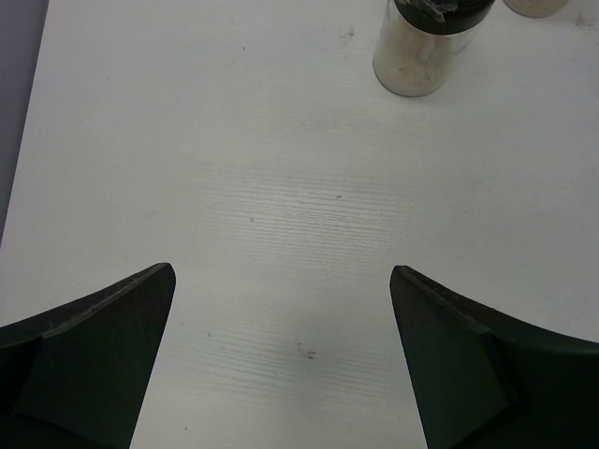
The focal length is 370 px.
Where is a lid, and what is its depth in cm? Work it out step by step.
Pixel: (431, 16)
Edge pixels: (403, 17), (484, 17)
Span in pixels = 484 - 403 = 81 px
True span ≈ 4.6 cm
Depth = focal length · true span / span in pixels = 370 · 4.6 / 81 = 21.0 cm
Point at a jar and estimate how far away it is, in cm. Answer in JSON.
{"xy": [425, 33], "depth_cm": 22.2}
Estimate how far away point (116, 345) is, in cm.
10.1
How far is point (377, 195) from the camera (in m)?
0.298
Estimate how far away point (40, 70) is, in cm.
33.3
